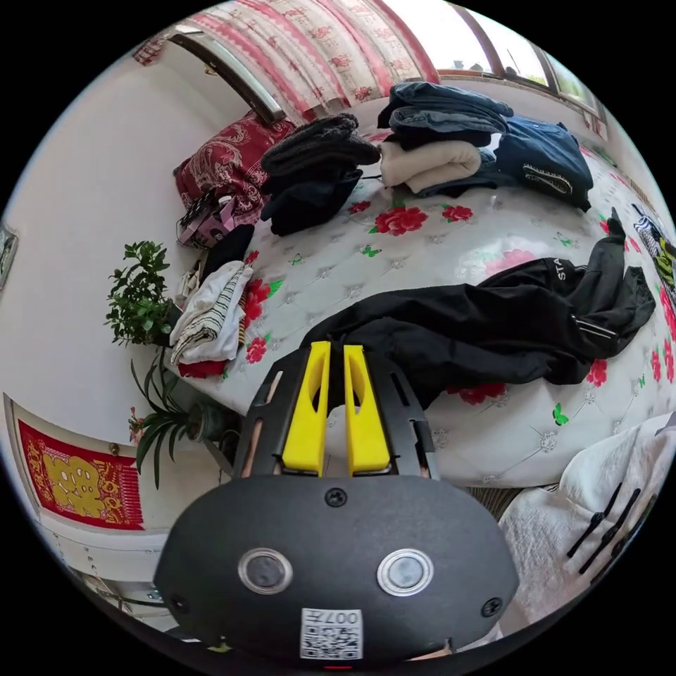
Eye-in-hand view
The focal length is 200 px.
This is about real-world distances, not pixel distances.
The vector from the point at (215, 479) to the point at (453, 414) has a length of 201.9 centimeters.
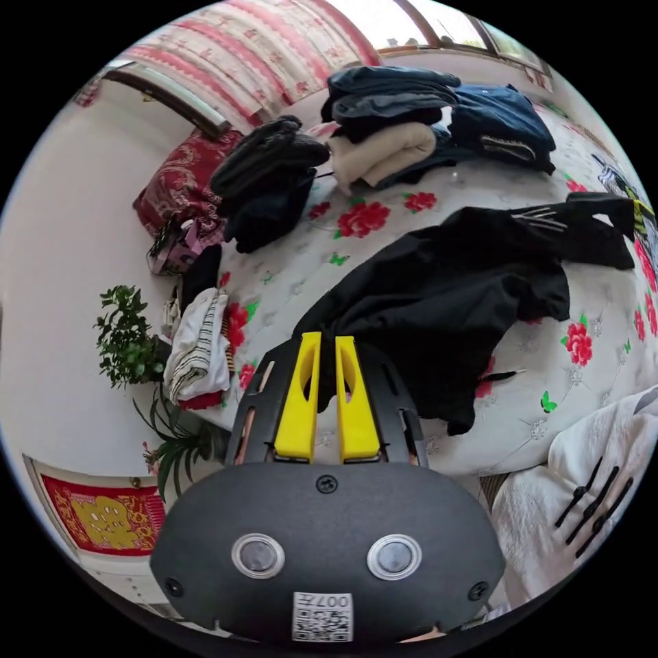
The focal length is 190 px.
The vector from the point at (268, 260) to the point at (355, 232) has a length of 30.8 centimeters.
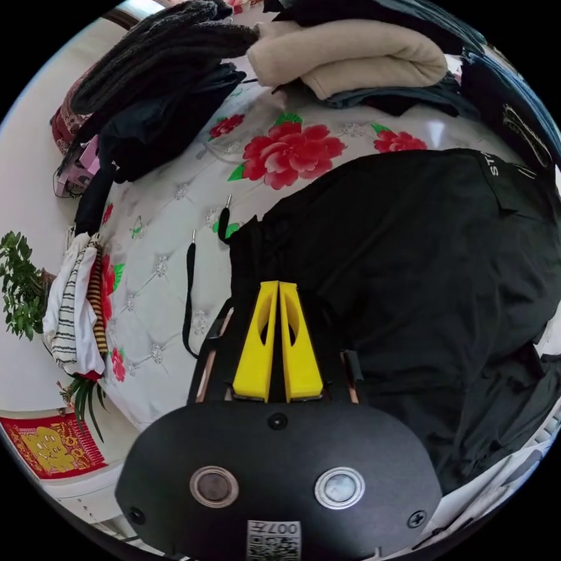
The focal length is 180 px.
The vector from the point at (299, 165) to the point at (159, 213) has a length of 26.1 centimeters.
